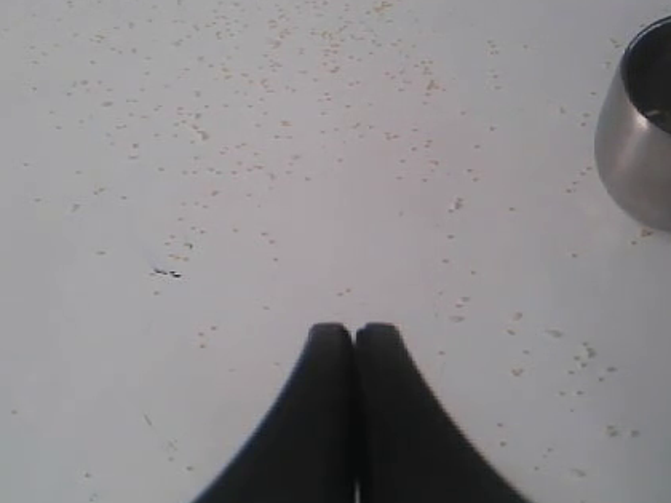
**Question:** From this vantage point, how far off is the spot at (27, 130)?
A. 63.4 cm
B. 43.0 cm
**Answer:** B.

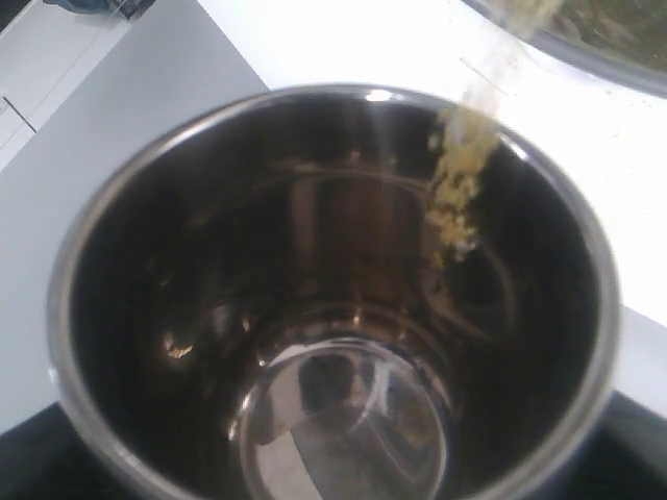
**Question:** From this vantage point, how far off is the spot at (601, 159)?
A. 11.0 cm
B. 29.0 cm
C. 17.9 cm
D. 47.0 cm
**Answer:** B.

